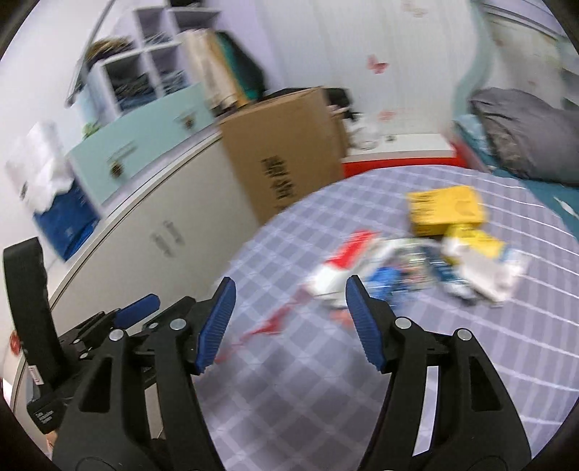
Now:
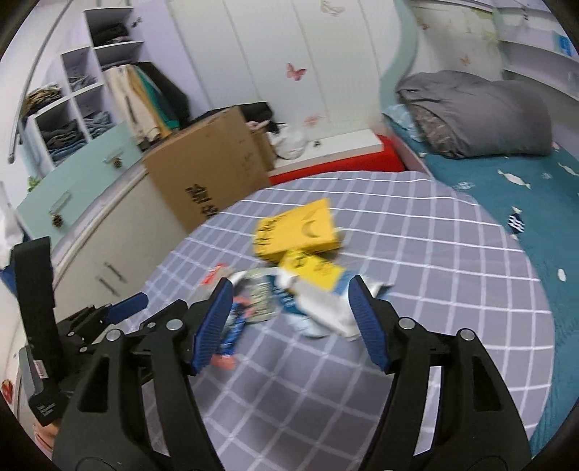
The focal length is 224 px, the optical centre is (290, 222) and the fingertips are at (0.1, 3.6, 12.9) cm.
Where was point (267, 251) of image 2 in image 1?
[430, 222]
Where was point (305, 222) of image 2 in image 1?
[457, 201]
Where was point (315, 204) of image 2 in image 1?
[458, 188]
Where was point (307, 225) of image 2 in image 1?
[461, 204]
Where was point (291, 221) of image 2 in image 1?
[445, 198]
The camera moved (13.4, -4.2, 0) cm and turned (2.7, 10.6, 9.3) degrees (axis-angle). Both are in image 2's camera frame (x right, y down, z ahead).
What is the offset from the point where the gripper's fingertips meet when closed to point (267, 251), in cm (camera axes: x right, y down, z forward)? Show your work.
In image 1: (430, 222)
Lens distortion: too large to triangulate
Estimated depth ~ 23.7 cm
Right of the camera = (x - centre x) * depth / focal length = (267 - 290) * 23.7 / 224 = -2.4 cm
Down from the camera = (y - centre y) * depth / focal length = (251 - 222) * 23.7 / 224 = 3.1 cm
From the fingertips = (right, down, depth) - fingertips = (-2.4, 3.1, 23.7) - (0.1, 3.6, 12.9) = (-2.5, -0.5, 10.8) cm
Between the fingers? no
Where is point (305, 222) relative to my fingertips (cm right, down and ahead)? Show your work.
In image 1: (457, 201)
Lens distortion: too large to triangulate
Estimated depth ~ 24.1 cm
Right of the camera = (x - centre x) * depth / focal length = (305 - 290) * 24.1 / 224 = 1.6 cm
Down from the camera = (y - centre y) * depth / focal length = (222 - 222) * 24.1 / 224 = 0.0 cm
From the fingertips = (right, down, depth) - fingertips = (1.6, 0.0, 24.1) - (0.1, 3.6, 12.9) = (1.5, -3.6, 11.2) cm
Between the fingers? no
